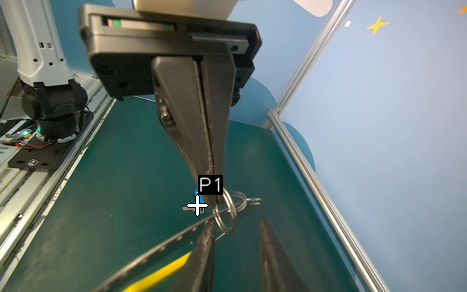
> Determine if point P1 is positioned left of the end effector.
Yes
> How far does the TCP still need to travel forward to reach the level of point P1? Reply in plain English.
Approx. 9.4 inches.
